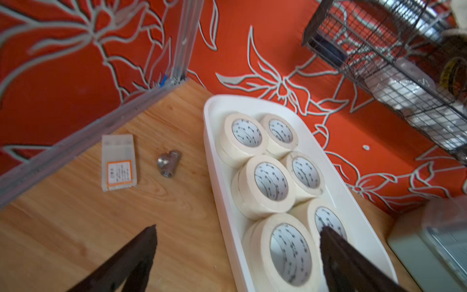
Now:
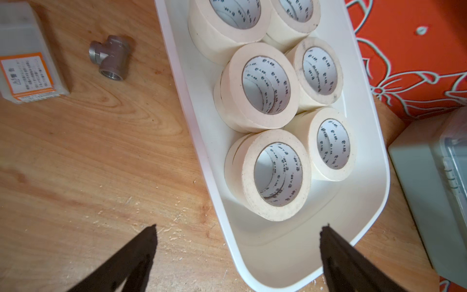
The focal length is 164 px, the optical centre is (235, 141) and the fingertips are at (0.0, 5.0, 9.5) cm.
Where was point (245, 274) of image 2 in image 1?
out of view
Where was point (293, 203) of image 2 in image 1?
[308, 285]
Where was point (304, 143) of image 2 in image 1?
[306, 226]
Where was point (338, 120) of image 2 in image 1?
[329, 208]
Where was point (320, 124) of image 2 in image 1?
[315, 211]
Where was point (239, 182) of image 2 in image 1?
[259, 258]
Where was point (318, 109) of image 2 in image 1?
[310, 200]
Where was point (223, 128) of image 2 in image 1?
[238, 215]
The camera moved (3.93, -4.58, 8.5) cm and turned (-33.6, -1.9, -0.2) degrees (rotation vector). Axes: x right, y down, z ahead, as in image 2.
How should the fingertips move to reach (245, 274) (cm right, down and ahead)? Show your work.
In image 1: out of view, so can't triangulate
Depth ≈ 16.2 cm
Right of the camera ≈ 0.9 cm
Down from the camera ≈ 12.4 cm
Offset = (right, down, depth) - fingertips = (0.9, 12.4, 16.2) - (0.0, 5.0, 9.5) = (0.9, 7.4, 6.7) cm
Between the fingers? no
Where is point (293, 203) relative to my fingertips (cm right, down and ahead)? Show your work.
In image 1: (308, 285)
Lens distortion: small, but non-square pixels can throw off triangulation
Depth ≈ 20.9 cm
Right of the camera ≈ 7.4 cm
Down from the camera ≈ 7.4 cm
Offset = (right, down, depth) - fingertips = (7.4, 7.4, 20.9) - (0.0, 5.0, 9.5) = (7.4, 2.4, 11.4) cm
Between the fingers? no
